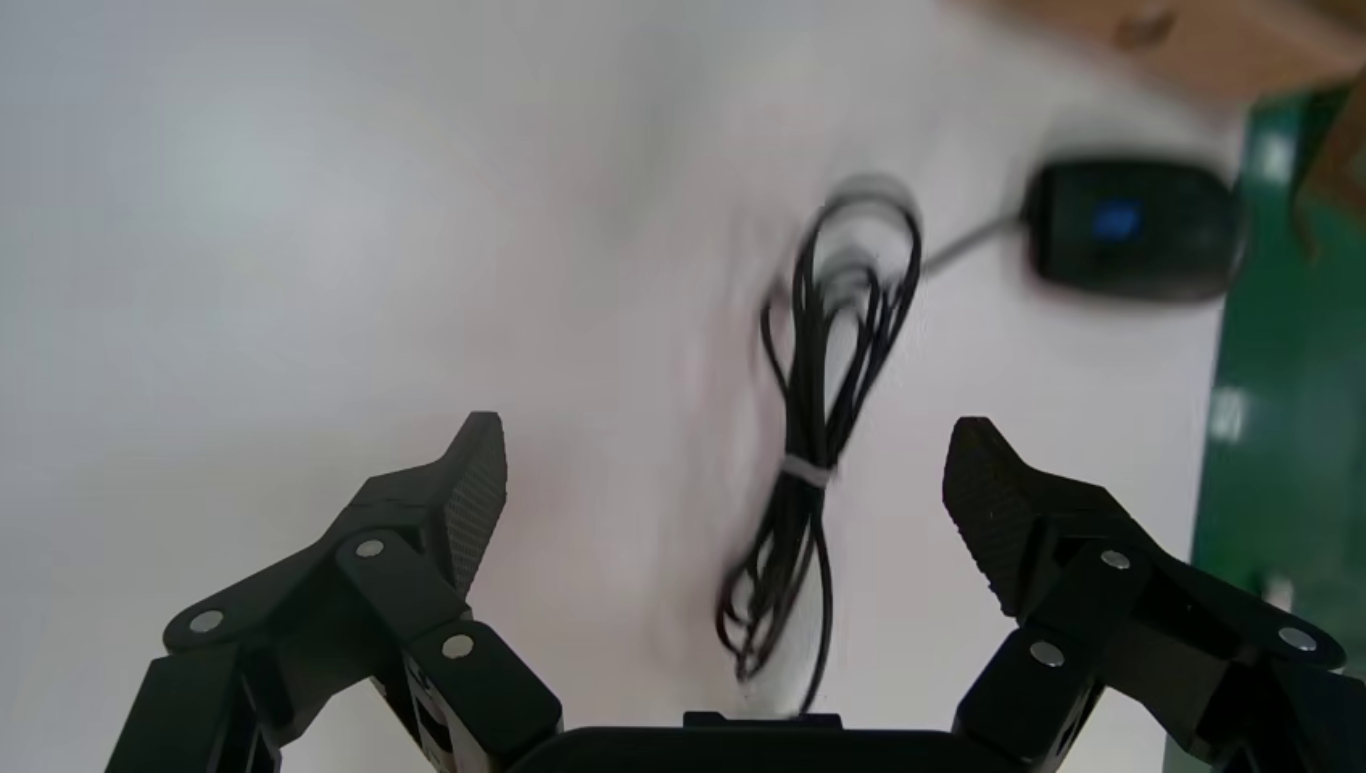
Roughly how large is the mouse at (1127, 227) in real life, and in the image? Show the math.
Actual span ≈ 8.9 cm
Edges: (1022, 219), (1244, 236)
Apparent span = √((1244 − 1022)² + (236 − 219)²) = 223 px
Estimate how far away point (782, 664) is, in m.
0.237
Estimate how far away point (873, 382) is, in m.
0.242
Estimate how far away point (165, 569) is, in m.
0.181
